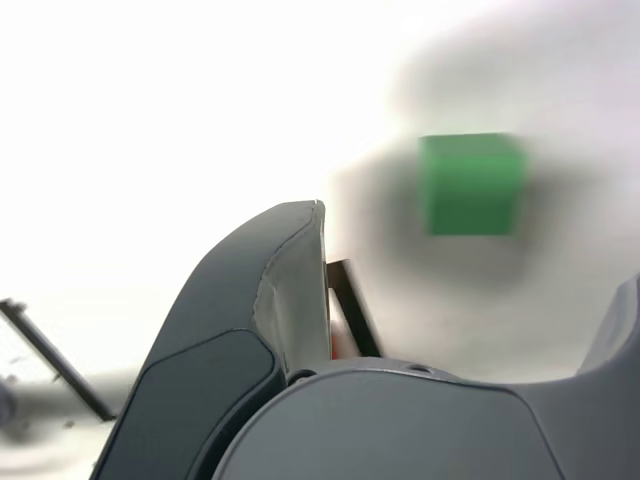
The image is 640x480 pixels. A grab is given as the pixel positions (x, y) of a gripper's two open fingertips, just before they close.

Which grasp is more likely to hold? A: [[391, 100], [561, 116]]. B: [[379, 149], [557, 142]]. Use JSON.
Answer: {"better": "B", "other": "slips"}

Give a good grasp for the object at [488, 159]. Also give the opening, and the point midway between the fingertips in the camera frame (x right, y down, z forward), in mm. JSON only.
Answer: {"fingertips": [[400, 177], [524, 177]], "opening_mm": 63, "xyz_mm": [76, -33, 204]}

